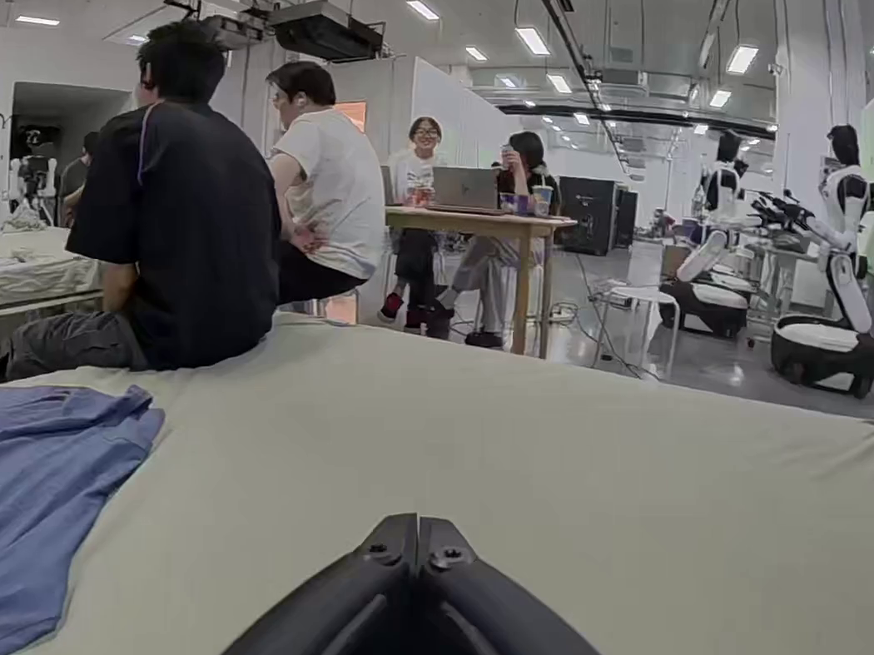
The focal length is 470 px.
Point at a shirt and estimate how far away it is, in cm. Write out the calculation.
Position in the image: (340, 199)
Opposite edges: (314, 110), (360, 277)
Span in pixels = sqrt((360 - 314)^2 + (277 - 110)^2) = 173 px
Real span ≈ 58.4 cm
Depth = focal length * real span / span in pixels = 470 * 58.4 / 173 = 158.7 cm
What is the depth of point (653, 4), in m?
5.778
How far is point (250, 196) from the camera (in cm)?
89.1
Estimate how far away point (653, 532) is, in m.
0.434
